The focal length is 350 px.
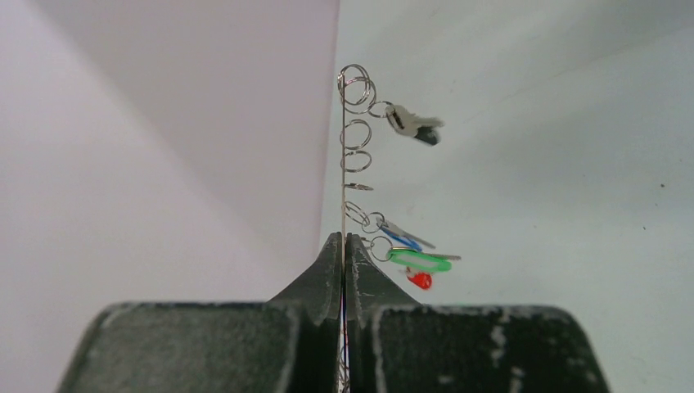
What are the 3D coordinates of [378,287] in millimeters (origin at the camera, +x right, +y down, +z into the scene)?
(7, 22, 87)

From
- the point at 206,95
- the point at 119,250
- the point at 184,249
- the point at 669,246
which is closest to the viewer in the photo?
the point at 669,246

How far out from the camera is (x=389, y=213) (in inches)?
21.90

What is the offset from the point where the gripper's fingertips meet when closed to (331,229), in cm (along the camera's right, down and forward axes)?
(-3.4, 4.6, 55.3)

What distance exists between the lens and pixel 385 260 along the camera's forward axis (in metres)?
0.545

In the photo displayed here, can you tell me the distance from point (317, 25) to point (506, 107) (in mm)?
551

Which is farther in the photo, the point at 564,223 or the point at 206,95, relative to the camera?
the point at 206,95

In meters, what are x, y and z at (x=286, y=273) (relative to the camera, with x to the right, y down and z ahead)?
(-0.126, 0.153, 0.700)

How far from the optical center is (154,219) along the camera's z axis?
23.09 inches

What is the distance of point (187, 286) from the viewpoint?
23.73 inches

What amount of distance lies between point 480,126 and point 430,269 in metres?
0.195

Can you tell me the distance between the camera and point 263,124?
0.708 meters

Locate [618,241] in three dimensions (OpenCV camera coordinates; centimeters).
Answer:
(22.8, 3.8, 29.5)

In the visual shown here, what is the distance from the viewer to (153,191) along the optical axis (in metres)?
0.591

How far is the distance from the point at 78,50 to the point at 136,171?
0.682 ft

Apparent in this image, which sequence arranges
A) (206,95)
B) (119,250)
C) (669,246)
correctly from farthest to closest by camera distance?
1. (206,95)
2. (119,250)
3. (669,246)

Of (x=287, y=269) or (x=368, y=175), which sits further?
(x=287, y=269)

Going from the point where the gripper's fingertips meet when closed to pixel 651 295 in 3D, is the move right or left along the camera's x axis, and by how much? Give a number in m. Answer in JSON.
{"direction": "right", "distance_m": 0.237}

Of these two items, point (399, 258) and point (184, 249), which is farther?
point (184, 249)

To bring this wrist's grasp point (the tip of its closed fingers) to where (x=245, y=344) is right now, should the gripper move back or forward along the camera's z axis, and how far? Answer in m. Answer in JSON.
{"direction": "back", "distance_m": 0.117}

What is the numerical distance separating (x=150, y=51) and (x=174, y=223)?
30.4 centimetres

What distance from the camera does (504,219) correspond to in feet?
1.273

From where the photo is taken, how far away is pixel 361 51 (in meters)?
0.715

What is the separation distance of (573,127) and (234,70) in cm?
59.2

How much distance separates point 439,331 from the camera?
0.033 meters

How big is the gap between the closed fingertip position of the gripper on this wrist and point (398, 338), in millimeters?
117

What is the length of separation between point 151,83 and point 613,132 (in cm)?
66.5
